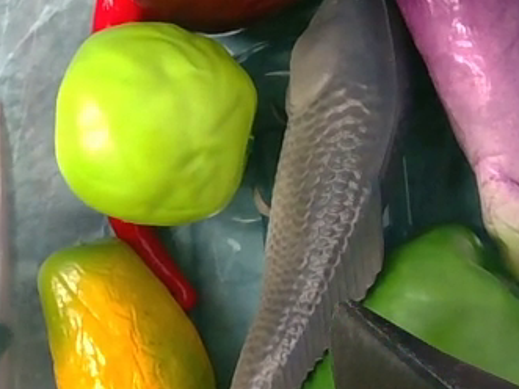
The breadth of the green apple at pixel (156,104) is about 69 mm.
When the red chili at pixel (143,239) and the toy fish at pixel (348,90) are compared by distance to the camera, the closer is the toy fish.
